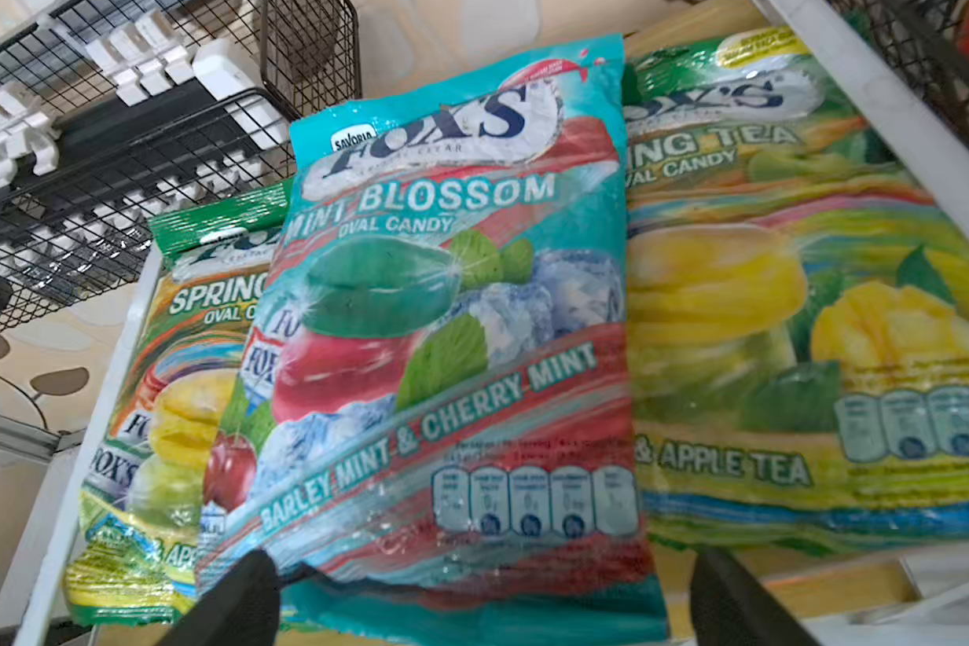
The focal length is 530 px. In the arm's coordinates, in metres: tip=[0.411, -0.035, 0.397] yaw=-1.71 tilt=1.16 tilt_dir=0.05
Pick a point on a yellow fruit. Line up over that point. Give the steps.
Yellow fruit: at (900, 340)
Going straight down, the gripper lands at: (506, 591)
Error right in the picture ≈ 0.083 m
Error up in the picture ≈ 0.037 m
Picture right, in the arm's axes = (cos(yaw), sin(yaw)) = (cos(-1.71), sin(-1.71)) = (-0.139, -0.990)
Picture up, in the arm's axes = (-sin(yaw), cos(yaw)) = (0.990, -0.139)
Move = error right · picture right + error up · picture up = 0.083 · (-0.139, -0.990) + 0.037 · (0.990, -0.139) = (0.025, -0.087) m
Goal = tip + move = (0.411, -0.035) + (0.025, -0.087) = (0.436, -0.122) m
Distance to move = √(0.025² + (-0.087)²) = 0.091 m
Lined up before moving (within 0.02 m)? 0.091 ≥ 0.02, so no
